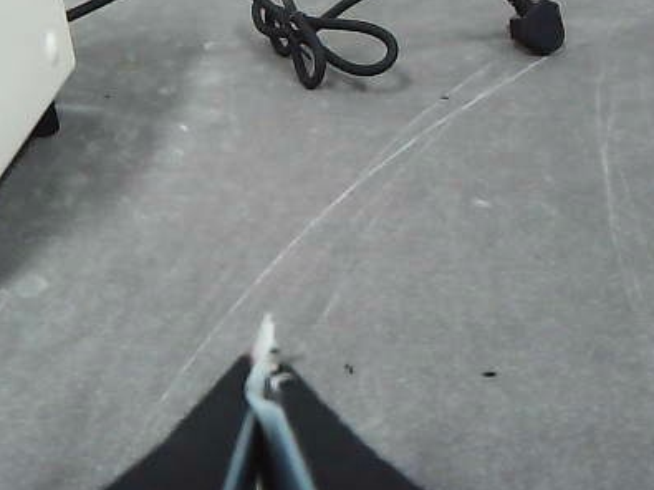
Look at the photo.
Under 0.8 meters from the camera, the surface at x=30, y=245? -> yes
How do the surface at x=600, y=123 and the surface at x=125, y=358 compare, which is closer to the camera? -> surface at x=125, y=358
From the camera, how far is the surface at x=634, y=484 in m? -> 0.252
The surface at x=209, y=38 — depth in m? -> 0.566
